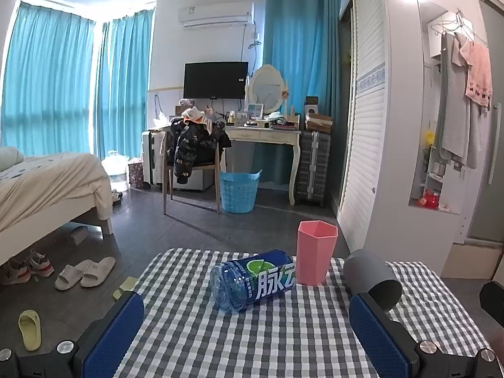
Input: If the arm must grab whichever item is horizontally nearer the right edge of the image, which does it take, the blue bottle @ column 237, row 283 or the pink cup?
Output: the pink cup
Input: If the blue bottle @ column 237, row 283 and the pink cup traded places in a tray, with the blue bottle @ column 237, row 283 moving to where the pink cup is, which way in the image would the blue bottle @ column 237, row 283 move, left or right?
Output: right
